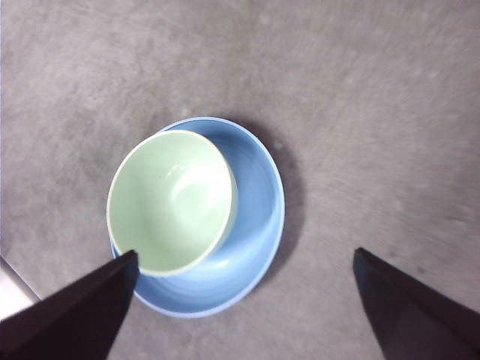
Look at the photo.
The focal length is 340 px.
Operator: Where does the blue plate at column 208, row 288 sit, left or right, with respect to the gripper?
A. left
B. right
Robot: A
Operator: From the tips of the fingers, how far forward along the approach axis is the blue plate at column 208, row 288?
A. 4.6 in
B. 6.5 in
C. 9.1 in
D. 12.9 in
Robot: B
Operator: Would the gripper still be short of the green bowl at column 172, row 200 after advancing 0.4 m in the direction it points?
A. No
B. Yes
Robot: A
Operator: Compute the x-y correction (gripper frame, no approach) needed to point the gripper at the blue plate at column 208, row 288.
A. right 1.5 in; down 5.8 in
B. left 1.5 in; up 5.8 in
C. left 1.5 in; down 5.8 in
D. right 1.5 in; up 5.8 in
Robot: C
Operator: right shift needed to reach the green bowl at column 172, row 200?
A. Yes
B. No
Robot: B
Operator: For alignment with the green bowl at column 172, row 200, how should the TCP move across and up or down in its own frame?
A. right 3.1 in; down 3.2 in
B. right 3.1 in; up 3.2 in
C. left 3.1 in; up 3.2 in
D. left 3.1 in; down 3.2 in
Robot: D
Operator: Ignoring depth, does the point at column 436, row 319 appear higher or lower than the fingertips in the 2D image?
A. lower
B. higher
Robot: A
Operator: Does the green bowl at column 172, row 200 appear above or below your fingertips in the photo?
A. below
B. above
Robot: B
